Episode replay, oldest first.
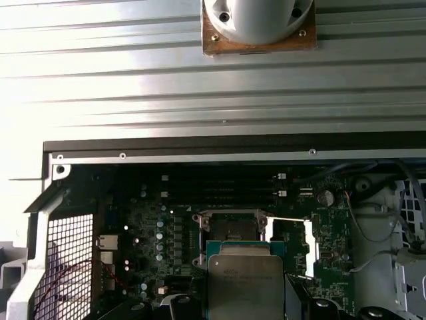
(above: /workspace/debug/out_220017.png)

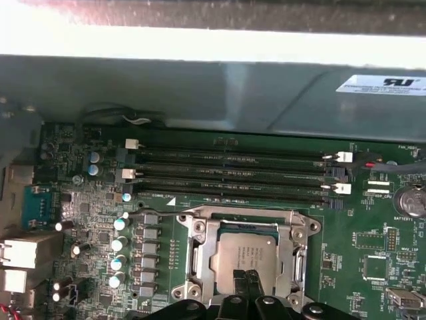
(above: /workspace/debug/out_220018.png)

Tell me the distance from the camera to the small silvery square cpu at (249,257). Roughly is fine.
About 180 mm

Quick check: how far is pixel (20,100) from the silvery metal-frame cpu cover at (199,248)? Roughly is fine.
About 138 mm

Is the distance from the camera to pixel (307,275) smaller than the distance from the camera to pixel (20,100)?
No

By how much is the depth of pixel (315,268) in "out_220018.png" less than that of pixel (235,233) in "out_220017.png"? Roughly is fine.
146 mm

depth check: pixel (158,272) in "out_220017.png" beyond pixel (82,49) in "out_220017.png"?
No

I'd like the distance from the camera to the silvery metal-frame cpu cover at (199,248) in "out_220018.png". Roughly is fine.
About 182 mm

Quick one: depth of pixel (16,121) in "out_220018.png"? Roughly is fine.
About 144 mm

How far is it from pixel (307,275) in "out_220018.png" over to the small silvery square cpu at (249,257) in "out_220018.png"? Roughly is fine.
About 45 mm

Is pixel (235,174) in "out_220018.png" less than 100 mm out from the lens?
No

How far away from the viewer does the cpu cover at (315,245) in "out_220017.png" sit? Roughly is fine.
About 326 mm

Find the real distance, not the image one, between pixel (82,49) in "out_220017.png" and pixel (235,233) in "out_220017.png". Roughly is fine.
About 340 mm

